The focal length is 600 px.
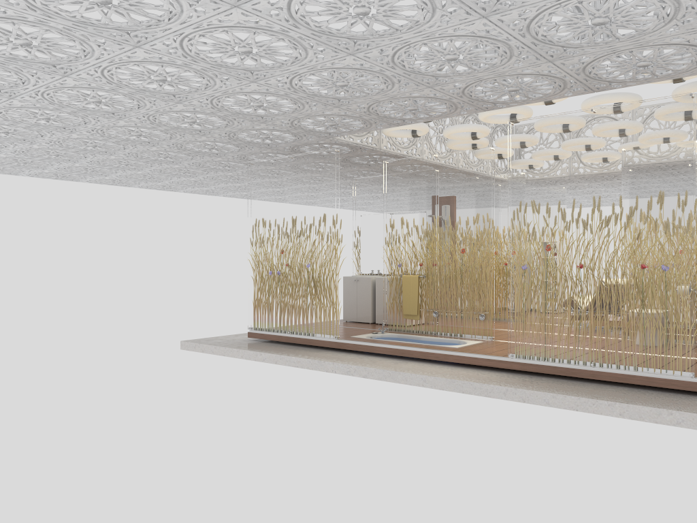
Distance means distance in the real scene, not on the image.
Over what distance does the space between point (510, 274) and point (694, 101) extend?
2.40 m

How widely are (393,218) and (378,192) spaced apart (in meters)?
1.84

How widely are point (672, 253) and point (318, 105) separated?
3.89 m

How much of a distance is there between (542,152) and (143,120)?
472 centimetres

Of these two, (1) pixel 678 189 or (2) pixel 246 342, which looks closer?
(1) pixel 678 189

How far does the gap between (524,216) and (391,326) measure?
329 centimetres

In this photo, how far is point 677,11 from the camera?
13.7ft

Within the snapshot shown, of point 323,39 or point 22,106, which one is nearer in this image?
point 323,39

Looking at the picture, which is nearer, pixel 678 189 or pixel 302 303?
pixel 678 189

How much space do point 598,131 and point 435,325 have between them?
3673mm

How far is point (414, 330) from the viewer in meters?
8.91

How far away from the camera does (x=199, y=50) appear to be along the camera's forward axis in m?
4.97

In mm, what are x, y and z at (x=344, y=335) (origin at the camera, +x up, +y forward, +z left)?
(-1065, 8701, 64)

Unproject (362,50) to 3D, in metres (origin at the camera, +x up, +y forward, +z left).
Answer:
(1.72, 4.92, -0.11)

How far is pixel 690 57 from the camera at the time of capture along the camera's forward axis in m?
5.11

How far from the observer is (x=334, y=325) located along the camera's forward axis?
324 inches

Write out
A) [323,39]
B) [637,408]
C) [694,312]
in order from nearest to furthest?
[323,39], [637,408], [694,312]

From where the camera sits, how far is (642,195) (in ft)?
18.9

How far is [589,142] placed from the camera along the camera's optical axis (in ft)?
20.0

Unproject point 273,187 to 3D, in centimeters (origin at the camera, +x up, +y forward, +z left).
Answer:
(110, 900, 111)

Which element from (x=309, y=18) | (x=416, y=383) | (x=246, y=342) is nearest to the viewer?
(x=309, y=18)

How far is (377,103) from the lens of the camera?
6.58 m

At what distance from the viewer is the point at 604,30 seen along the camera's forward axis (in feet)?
14.8
